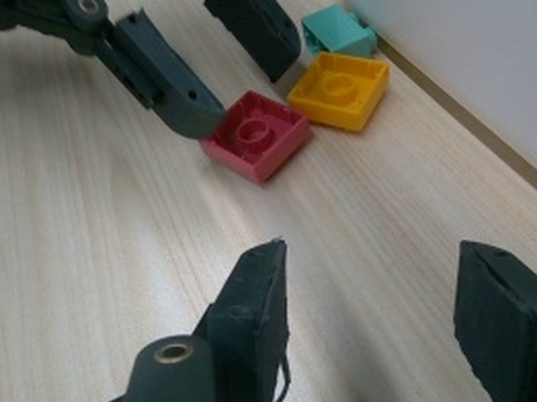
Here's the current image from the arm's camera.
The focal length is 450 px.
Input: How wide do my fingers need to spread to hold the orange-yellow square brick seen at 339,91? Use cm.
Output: 3.4cm
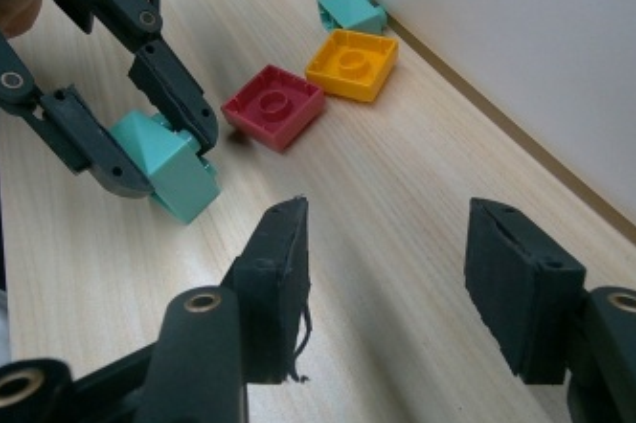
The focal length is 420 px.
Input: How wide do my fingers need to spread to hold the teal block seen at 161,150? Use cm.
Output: 2.1cm
